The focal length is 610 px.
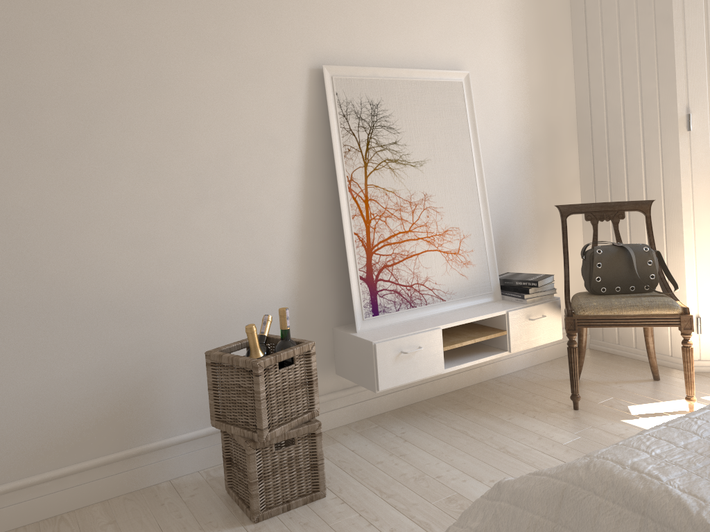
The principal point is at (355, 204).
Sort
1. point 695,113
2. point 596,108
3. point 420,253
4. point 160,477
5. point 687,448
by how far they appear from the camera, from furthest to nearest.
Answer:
point 596,108 > point 695,113 > point 420,253 > point 160,477 > point 687,448

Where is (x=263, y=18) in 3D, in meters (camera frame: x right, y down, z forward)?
(-0.38, -0.78, 2.56)

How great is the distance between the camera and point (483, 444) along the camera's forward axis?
246 cm

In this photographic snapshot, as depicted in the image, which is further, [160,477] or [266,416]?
[160,477]

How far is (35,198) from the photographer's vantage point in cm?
212

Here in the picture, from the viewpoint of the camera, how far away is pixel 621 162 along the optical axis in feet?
11.0

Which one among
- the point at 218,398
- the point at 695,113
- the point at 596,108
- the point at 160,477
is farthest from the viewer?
the point at 596,108

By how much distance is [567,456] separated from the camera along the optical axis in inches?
90.8

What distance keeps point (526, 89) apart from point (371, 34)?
3.39ft

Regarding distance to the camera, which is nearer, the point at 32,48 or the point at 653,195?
the point at 32,48

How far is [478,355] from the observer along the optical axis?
2.81 meters

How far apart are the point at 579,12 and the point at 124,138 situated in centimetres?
262

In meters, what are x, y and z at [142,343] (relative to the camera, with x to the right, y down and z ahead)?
(-0.80, 0.52, 2.30)

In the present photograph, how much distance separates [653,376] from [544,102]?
1.54 meters

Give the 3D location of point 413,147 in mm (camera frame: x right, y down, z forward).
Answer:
(276, -270, 2884)

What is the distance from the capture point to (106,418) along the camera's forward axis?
7.34 ft

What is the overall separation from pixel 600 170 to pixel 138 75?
2.53 m

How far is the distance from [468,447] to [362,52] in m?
1.76

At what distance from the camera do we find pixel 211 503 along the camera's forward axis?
215 cm

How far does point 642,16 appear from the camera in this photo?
3.19 meters

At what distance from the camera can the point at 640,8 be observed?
3.20m

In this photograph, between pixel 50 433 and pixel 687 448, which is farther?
pixel 50 433

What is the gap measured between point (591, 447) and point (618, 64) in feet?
6.64
